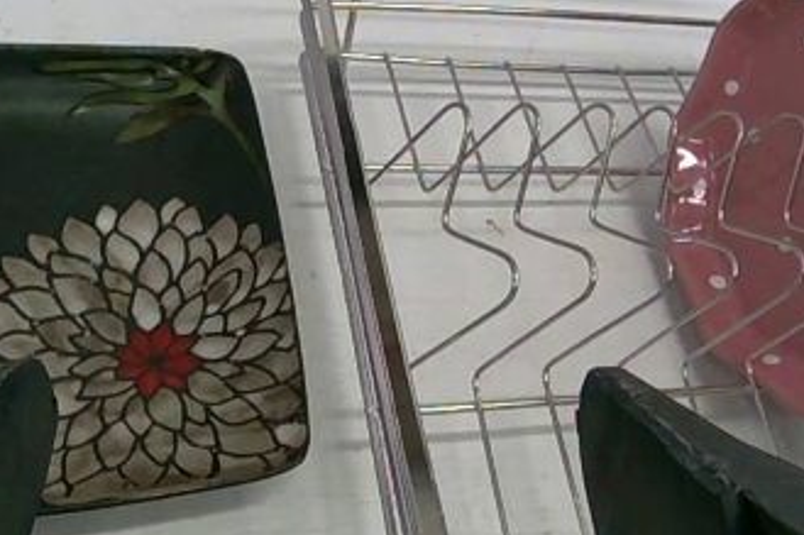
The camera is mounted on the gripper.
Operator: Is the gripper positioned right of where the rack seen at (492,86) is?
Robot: No.
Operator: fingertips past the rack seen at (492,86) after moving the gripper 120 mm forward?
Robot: No.
